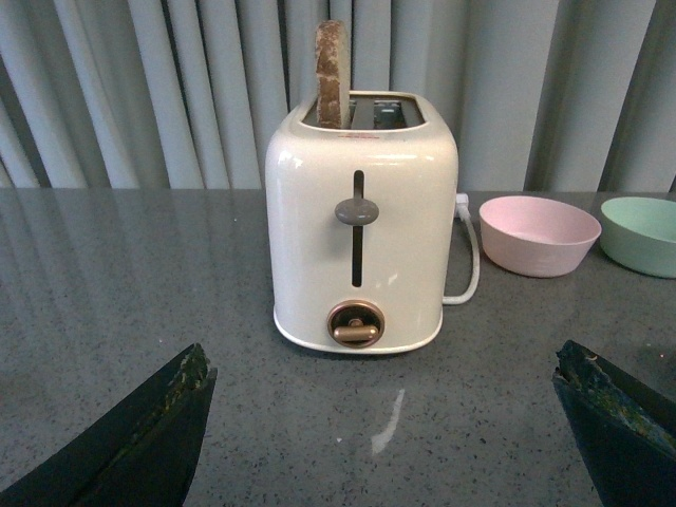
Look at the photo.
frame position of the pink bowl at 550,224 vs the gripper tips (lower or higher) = higher
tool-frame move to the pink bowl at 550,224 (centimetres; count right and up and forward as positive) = [22.9, -13.0, 34.7]
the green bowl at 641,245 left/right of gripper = right
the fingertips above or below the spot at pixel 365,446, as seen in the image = above
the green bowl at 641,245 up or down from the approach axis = down
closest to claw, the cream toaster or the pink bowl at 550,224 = cream toaster
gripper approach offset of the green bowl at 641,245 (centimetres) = 27.8
